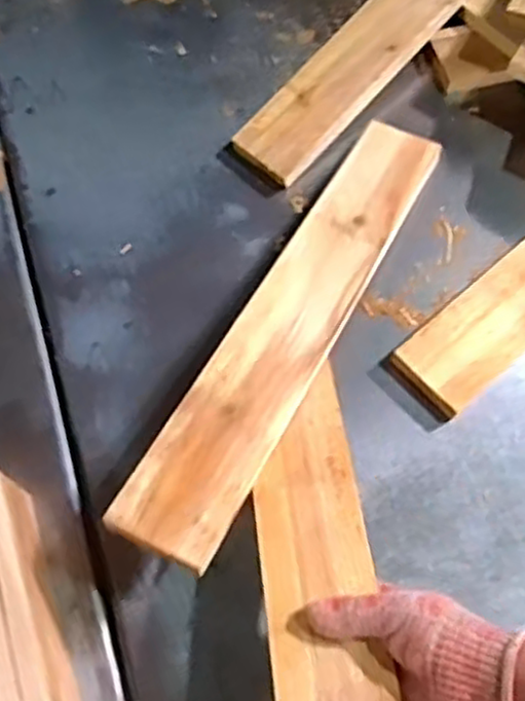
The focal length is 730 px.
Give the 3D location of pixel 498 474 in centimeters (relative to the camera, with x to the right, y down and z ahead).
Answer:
(21.0, 11.0, 64.5)

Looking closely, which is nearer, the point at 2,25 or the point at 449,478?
the point at 449,478

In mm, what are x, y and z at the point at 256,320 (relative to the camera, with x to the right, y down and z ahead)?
(-5, -26, 628)

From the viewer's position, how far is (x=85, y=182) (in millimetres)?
784

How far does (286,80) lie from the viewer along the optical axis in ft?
2.729

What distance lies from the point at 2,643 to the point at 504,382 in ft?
1.577

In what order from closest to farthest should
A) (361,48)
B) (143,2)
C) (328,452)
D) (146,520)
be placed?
1. (146,520)
2. (328,452)
3. (361,48)
4. (143,2)

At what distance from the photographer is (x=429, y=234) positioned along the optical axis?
0.762 m

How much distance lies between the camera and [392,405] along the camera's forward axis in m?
0.680

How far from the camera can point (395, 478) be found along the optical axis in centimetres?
64.6

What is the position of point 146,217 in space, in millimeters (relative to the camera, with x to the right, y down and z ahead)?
(-121, -138, 767)

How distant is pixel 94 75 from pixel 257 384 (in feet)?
1.575

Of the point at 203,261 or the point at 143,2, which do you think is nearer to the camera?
the point at 203,261

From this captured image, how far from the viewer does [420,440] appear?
0.662m

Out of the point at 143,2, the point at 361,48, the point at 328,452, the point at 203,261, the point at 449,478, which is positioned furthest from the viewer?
the point at 143,2

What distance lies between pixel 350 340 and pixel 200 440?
0.209 metres

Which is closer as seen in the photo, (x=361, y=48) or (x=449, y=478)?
(x=449, y=478)

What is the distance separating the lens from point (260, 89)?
85.6cm

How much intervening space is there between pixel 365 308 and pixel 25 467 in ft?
1.149

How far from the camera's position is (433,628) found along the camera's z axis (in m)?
0.450

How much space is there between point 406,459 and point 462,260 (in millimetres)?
225

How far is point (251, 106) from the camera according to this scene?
2.756 ft

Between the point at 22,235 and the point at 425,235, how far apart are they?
41.7 cm
